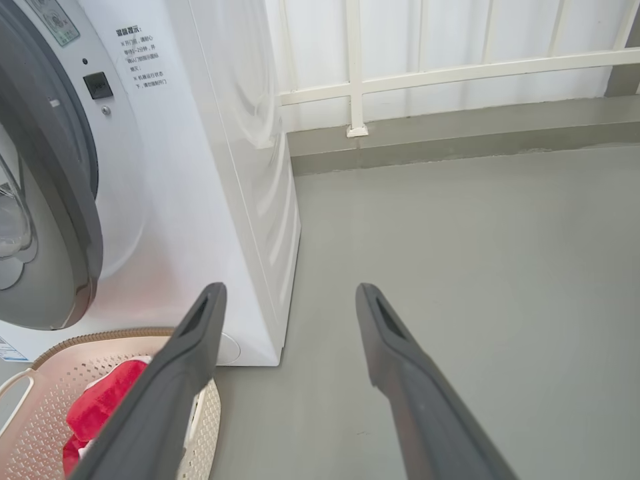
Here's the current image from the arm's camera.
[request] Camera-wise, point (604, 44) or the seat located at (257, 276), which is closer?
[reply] Can't see any seat
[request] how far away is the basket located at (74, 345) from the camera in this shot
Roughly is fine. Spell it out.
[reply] Four hundred forty-nine millimetres
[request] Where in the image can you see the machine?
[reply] (188, 167)
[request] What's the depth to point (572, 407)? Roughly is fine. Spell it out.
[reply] Four hundred thirty-five millimetres
